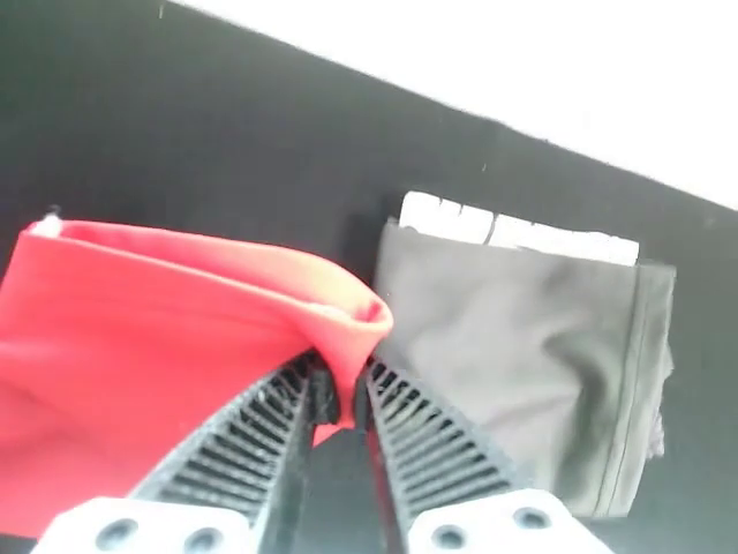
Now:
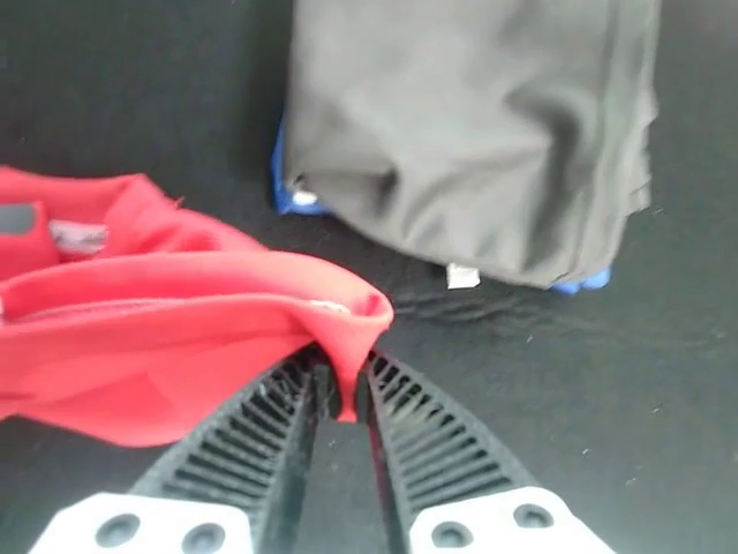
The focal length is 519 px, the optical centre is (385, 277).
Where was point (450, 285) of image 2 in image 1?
hidden
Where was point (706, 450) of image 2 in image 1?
out of view
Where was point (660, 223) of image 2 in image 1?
[682, 448]
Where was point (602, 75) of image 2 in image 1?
[626, 339]
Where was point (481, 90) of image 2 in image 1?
[522, 340]
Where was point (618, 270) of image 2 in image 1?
[641, 494]
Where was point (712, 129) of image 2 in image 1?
[735, 356]
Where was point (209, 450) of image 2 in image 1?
on the gripper
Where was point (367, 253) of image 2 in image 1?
hidden
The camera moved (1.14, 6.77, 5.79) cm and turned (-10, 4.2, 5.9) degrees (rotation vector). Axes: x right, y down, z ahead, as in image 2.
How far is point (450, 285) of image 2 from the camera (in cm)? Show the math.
In image 1: hidden, so can't triangulate
Depth: about 28.0 cm
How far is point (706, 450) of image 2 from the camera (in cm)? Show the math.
In image 1: out of view, so can't triangulate
Depth: about 29.6 cm
